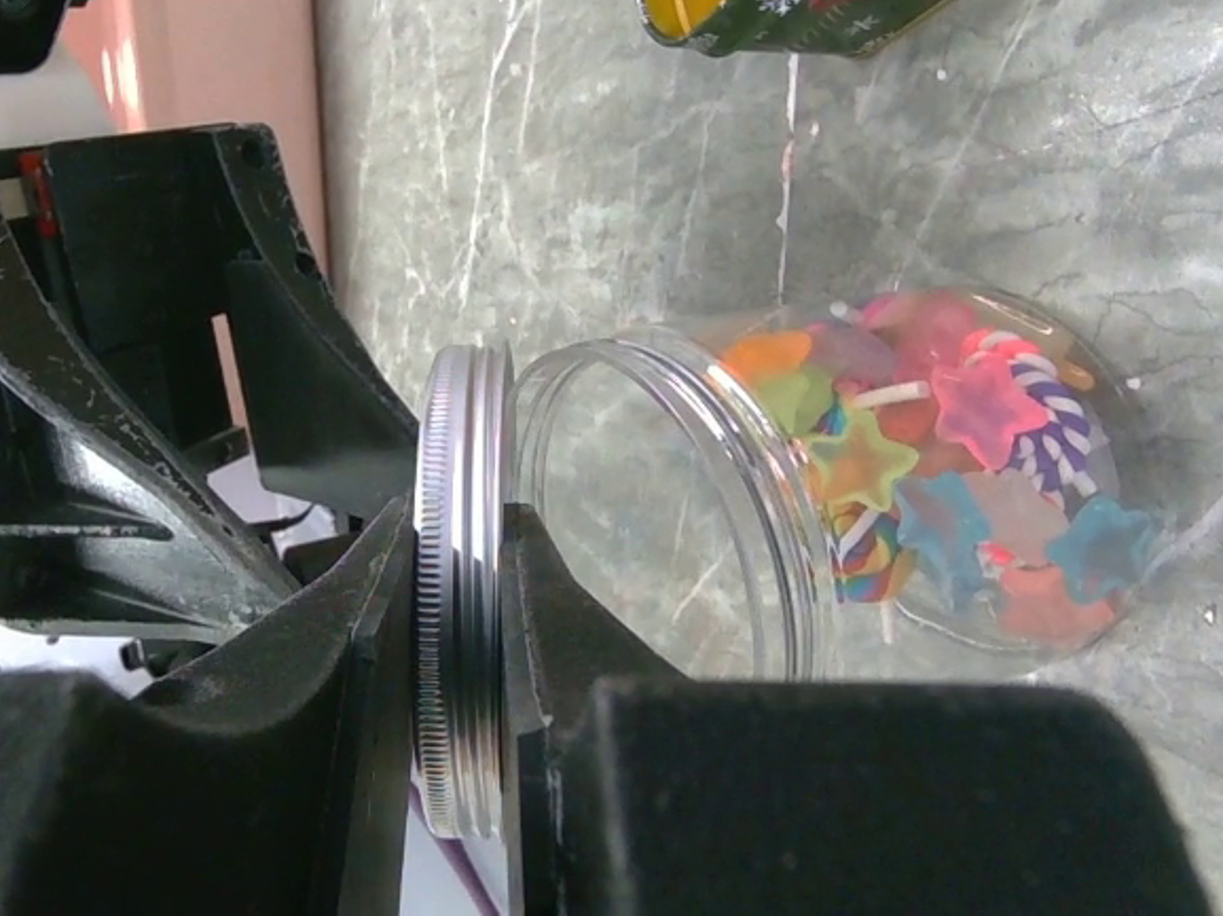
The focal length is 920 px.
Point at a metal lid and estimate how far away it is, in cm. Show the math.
Location: (466, 434)
Edge pixels: (451, 836), (466, 348)
Size in pixels = √((466 − 451)² + (836 − 348)²) = 488 px
Actual size ≈ 7.3 cm
Depth = focal length × actual size ÷ size in pixels = 920 × 7.3 ÷ 488 = 13.8 cm
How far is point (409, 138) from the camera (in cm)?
45.1
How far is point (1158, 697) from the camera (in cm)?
17.6
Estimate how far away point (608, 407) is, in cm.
33.1
